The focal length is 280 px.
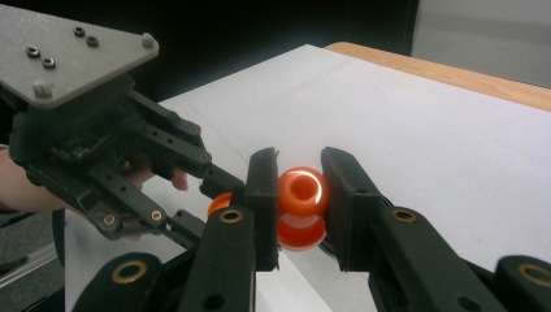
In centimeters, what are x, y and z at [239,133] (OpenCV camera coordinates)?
(-4.7, -3.0, 38.0)

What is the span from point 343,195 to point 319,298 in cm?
15.2

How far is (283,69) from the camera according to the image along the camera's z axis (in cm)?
52.0

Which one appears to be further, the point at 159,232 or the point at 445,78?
the point at 445,78

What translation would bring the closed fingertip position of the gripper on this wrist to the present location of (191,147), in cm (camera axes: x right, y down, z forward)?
(-6.1, -1.2, 6.5)

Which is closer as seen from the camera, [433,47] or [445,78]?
[445,78]

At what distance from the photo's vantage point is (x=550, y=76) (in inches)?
49.62

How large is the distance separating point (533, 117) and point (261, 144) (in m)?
0.307

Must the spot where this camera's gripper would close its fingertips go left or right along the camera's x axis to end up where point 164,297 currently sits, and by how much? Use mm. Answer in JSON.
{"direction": "left", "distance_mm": 32}

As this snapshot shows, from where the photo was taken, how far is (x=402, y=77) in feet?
1.410

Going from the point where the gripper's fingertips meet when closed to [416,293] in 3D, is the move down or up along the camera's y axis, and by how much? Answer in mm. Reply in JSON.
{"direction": "down", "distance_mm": 18}

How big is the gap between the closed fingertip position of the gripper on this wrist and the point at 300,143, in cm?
23.2

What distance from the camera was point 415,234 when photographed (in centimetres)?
6.2

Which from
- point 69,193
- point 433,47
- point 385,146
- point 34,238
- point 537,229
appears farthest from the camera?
point 433,47

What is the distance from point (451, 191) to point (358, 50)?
42.3cm

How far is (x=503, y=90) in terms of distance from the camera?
1.293 ft

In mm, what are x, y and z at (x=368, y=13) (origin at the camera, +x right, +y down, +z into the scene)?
(371, -562, 1113)

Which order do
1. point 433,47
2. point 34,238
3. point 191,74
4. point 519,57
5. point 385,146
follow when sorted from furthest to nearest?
point 433,47 > point 519,57 > point 34,238 > point 191,74 > point 385,146

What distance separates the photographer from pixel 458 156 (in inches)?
11.14

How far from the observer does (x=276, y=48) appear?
743 mm

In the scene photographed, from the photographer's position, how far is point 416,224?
6.6 centimetres

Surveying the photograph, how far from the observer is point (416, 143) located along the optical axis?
0.309 metres

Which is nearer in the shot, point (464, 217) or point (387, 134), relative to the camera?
point (464, 217)

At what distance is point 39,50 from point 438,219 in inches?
10.91

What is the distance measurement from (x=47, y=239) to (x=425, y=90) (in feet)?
4.820

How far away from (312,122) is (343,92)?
0.286ft

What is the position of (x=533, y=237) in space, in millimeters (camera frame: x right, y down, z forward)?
(191, 60, 207)
